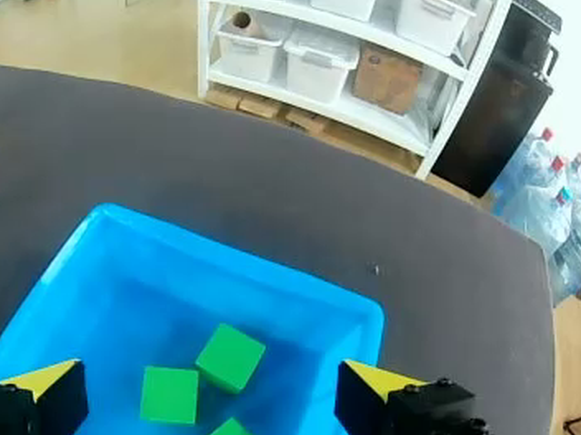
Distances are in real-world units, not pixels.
The Euclidean distance from the point at (103, 106) to the point at (492, 254) measures 0.453 metres.
The depth of the point at (370, 15) minus the depth of the point at (99, 135) comes out to 0.904 metres.
distance from the point at (190, 7) to the point at (63, 7) is roughly 1.276 metres
Comparing how far the point at (63, 7) and the point at (103, 106) are from the camera, the farther is the point at (63, 7).
